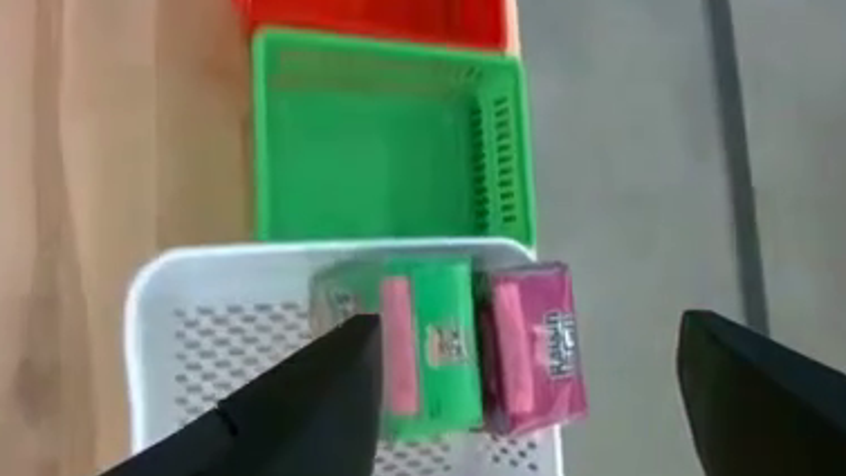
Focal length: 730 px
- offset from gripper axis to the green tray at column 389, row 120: 7 cm to the left / 4 cm down.
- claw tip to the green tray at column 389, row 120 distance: 34 cm.
